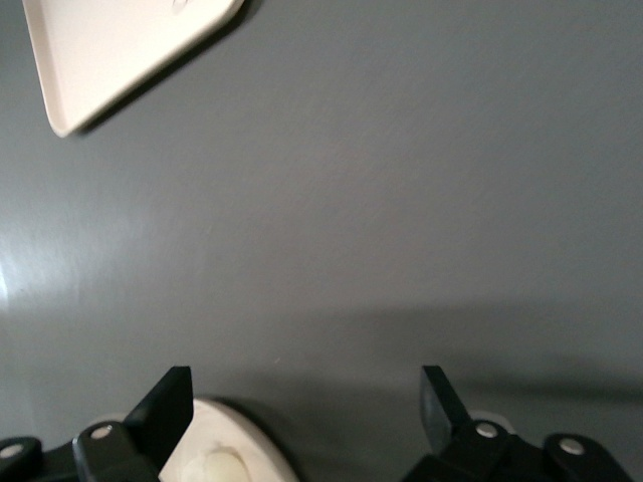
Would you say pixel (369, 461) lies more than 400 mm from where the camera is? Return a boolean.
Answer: false
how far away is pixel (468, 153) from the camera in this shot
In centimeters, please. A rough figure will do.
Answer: About 19 cm.
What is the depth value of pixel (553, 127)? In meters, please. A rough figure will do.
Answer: 0.17 m or so.
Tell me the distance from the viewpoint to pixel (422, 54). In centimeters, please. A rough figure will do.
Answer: 20 cm.
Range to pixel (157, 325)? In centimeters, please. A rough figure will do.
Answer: About 36 cm from the camera.
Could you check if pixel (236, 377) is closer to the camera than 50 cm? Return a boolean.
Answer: true
